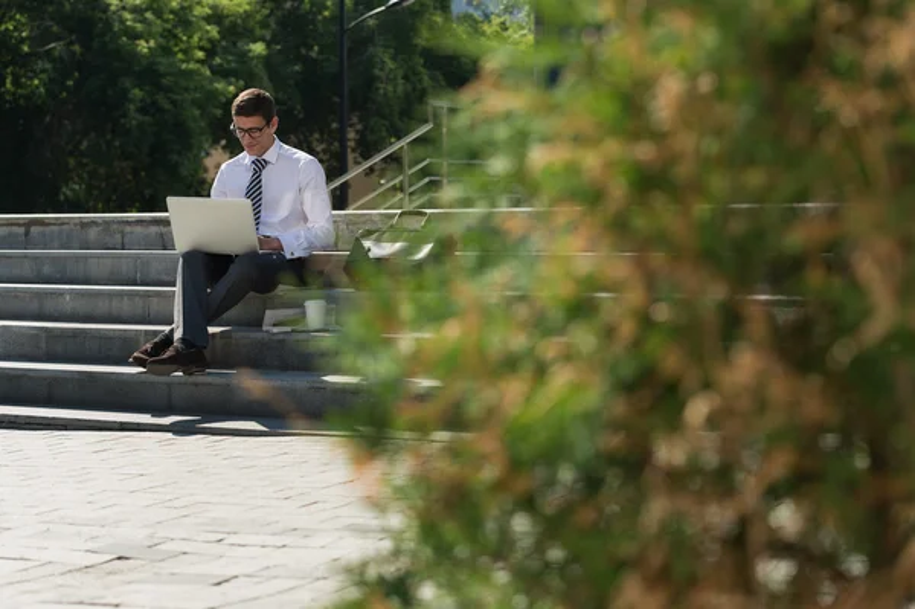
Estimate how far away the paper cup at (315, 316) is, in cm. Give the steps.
Opposite edges: (315, 299), (315, 330)
Physical span ≈ 16.7 cm
Span in pixels = 330 - 299 = 31 px
Focal length ≈ 1790 px
Distance = focal length × physical span / span in pixels = 1790 × 16.7 / 31 = 964.3 cm
